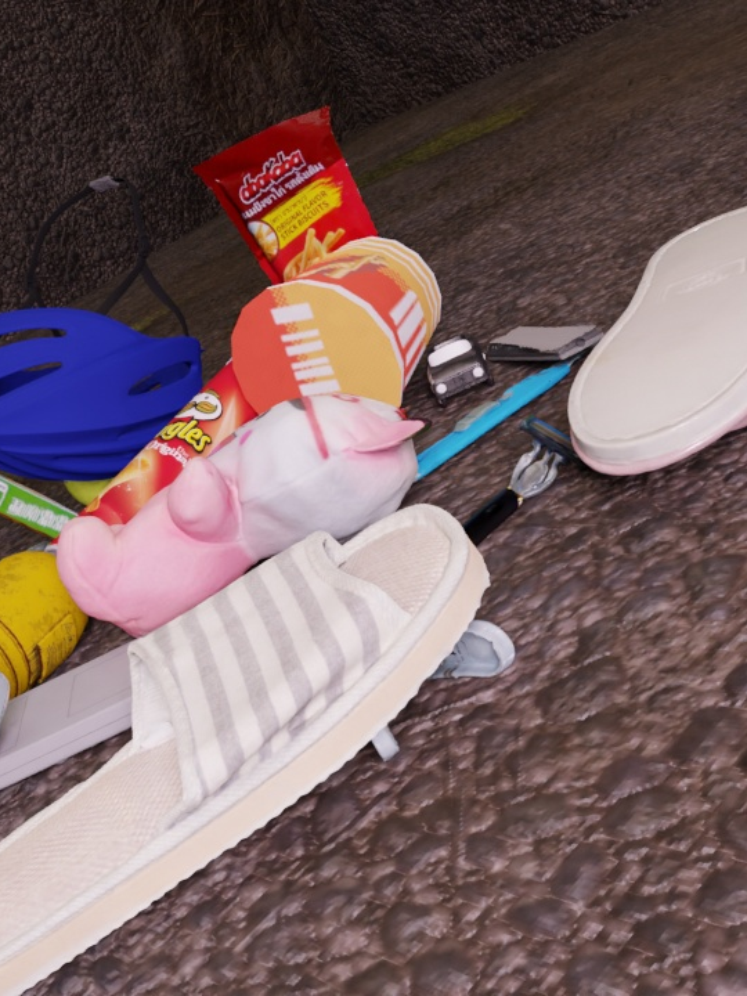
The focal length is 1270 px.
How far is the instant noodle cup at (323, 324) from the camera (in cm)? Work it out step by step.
Opposite edges: (234, 326), (437, 324)
Physical span across the line of sight ≈ 14.2 cm
Span in the image = √((437 - 234)² + (326 - 324)²) = 203 px
Depth = focal length × physical span / span in the image = 1270 × 14.2 / 203 = 88.8 cm
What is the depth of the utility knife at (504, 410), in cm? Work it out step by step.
Opposite edges: (417, 472), (575, 358)
Physical span across the line of sight ≈ 11.9 cm
Span in the image = √((575 - 417)² + (472 - 358)²) = 195 px
Depth = focal length × physical span / span in the image = 1270 × 11.9 / 195 = 77.5 cm
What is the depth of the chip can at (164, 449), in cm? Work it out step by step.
Opposite edges: (232, 364), (81, 516)
Physical span across the line of sight ≈ 14.9 cm
Span in the image = √((232 - 81)² + (516 - 364)²) = 214 px
Depth = focal length × physical span / span in the image = 1270 × 14.9 / 214 = 88.4 cm
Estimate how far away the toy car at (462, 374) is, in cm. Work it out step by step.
Opposite edges: (428, 382), (483, 355)
Physical span across the line of sight ≈ 4.2 cm
Span in the image = √((483 - 428)² + (382 - 355)²) = 61 px
Depth = focal length × physical span / span in the image = 1270 × 4.2 / 61 = 87.4 cm
